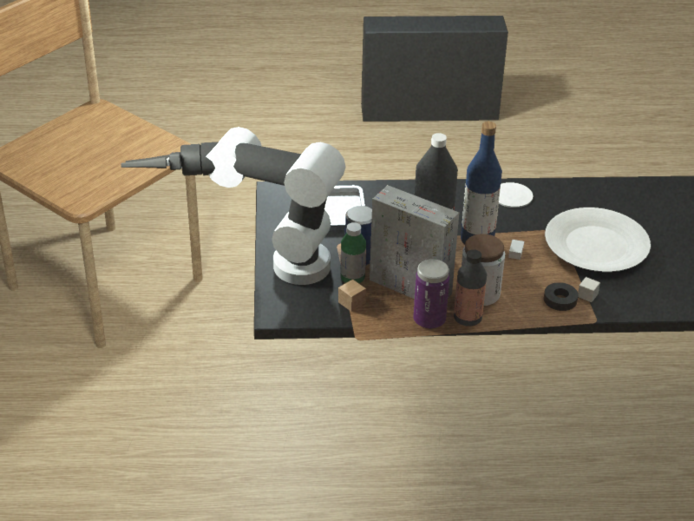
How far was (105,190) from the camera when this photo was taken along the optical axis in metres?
3.291

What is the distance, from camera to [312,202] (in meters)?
2.554

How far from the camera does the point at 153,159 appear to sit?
2.703m

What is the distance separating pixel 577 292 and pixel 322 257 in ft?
1.798

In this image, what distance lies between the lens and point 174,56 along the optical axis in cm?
476.5

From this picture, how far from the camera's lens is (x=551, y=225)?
284.7 centimetres

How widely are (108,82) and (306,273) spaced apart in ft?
7.190

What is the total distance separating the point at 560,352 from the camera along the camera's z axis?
138.27 inches

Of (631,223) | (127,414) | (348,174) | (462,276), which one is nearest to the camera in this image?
(462,276)

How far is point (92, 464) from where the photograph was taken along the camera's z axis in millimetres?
3157

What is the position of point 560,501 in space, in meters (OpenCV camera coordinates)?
(0.524, 0.590, 3.090)

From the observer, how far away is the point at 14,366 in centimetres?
343.0

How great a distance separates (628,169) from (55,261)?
6.226 feet

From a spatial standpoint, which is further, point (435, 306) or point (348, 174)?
point (348, 174)

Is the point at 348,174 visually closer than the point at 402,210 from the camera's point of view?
No

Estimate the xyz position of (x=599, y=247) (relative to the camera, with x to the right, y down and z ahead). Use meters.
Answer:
(0.563, -0.030, 2.812)

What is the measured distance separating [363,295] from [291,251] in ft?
0.582
